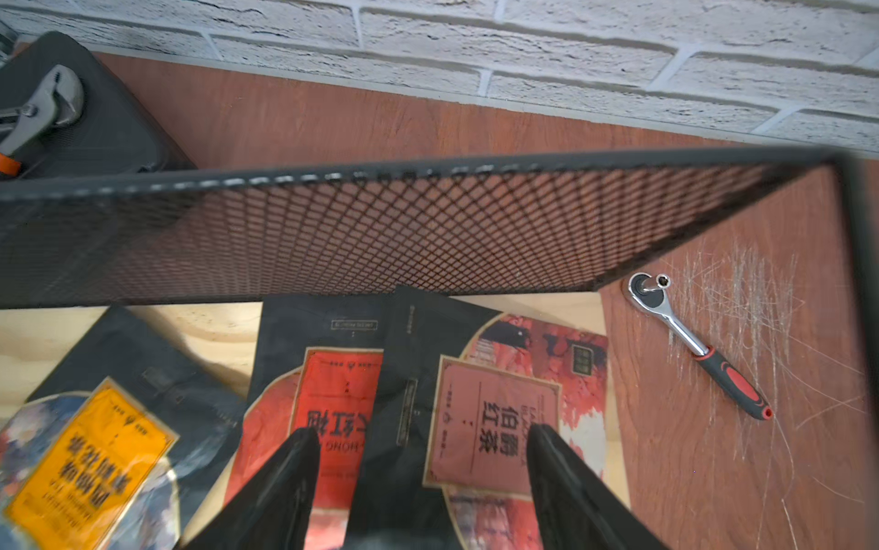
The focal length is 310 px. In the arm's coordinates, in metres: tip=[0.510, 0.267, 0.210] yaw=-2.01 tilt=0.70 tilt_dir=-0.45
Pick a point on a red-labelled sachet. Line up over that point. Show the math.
Red-labelled sachet: pixel (333, 391)
Where the gripper would land: (428, 433)
Offset right in the picture ~ -0.037 m
Offset up in the picture ~ 0.013 m
Picture right, in the arm's axes = (cos(yaw), sin(yaw)) = (cos(-2.01), sin(-2.01)) = (-0.425, -0.905)
Picture up, in the arm's axes = (-sin(yaw), cos(yaw)) = (0.905, -0.425)
Move = offset right * picture right + offset up * picture up = -0.037 * (-0.425, -0.905) + 0.013 * (0.905, -0.425) = (0.027, 0.028) m
Goal = tip + move = (0.510, 0.267) + (0.027, 0.028) = (0.537, 0.295) m
Length of the move = sqrt(0.027**2 + 0.028**2) = 0.039 m
Lined up to begin with (within 0.02 m)? 0.039 >= 0.02, so no
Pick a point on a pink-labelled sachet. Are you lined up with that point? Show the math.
Pink-labelled sachet: pixel (495, 414)
Where the gripper would land: (428, 433)
Offset right in the picture ~ 0.026 m
Offset up in the picture ~ 0.006 m
Picture right, in the arm's axes = (cos(yaw), sin(yaw)) = (cos(-2.01), sin(-2.01)) = (-0.425, -0.905)
Picture up, in the arm's axes = (-sin(yaw), cos(yaw)) = (0.905, -0.425)
Move = offset right * picture right + offset up * picture up = 0.026 * (-0.425, -0.905) + 0.006 * (0.905, -0.425) = (-0.006, -0.026) m
Goal = tip + move = (0.510, 0.267) + (-0.006, -0.026) = (0.504, 0.241) m
Length of the move = sqrt((-0.006)**2 + (-0.026)**2) = 0.027 m
Lined up (within 0.02 m)? 0.027 >= 0.02, so no
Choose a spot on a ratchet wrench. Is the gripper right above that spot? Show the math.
Ratchet wrench: pixel (694, 342)
Where the gripper would land: (428, 433)
Offset right in the picture ~ 0.244 m
Offset up in the picture ~ 0.036 m
Picture right, in the arm's axes = (cos(yaw), sin(yaw)) = (cos(-2.01), sin(-2.01)) = (-0.425, -0.905)
Picture up, in the arm's axes = (-sin(yaw), cos(yaw)) = (0.905, -0.425)
Move = offset right * picture right + offset up * picture up = 0.244 * (-0.425, -0.905) + 0.036 * (0.905, -0.425) = (-0.071, -0.236) m
Goal = tip + move = (0.510, 0.267) + (-0.071, -0.236) = (0.439, 0.031) m
Length of the move = sqrt((-0.071)**2 + (-0.236)**2) = 0.246 m
Lined up (within 0.02 m)? 0.246 >= 0.02, so no
